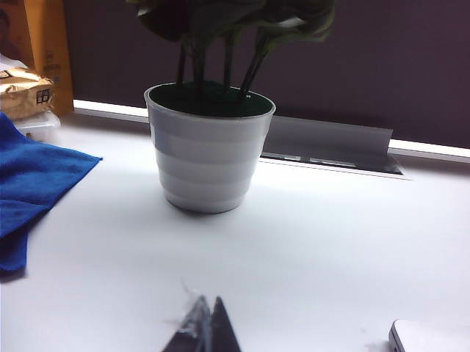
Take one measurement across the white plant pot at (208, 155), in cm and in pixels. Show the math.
True size ≈ 12.5 cm
Edge pixels: (154, 146), (258, 160)
Apparent size = √((258 - 154)² + (160 - 146)²) = 105 px
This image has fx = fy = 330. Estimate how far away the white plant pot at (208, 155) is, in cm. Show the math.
Distance = focal length × true size / apparent size = 330 × 12.5 / 105 = 39.3 cm
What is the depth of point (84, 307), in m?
0.272
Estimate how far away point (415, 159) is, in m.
0.680
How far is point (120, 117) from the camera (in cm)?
69.7
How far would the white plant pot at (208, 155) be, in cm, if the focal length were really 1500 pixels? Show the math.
Distance = focal length × true size / apparent size = 1500 × 12.5 / 105 = 178.6 cm
